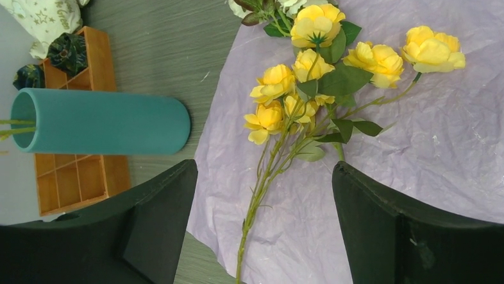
Prompt: gripper needs to line up with the teal vase. which way should it move sideways, left or right?
Response: Left

Prompt: right or left: where does the lilac paper seen at (457, 155) have to go to get to the teal vase?
Response: Left

Prompt: Does 5 centimetres of forward motion overshoot the lilac paper seen at (457, 155), in terms of where the gripper's fingertips end up?
Response: No

